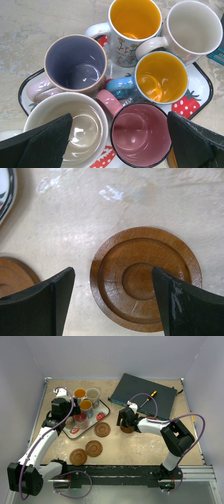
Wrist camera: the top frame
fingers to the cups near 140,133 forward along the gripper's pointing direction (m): 0.058
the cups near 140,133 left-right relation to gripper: right
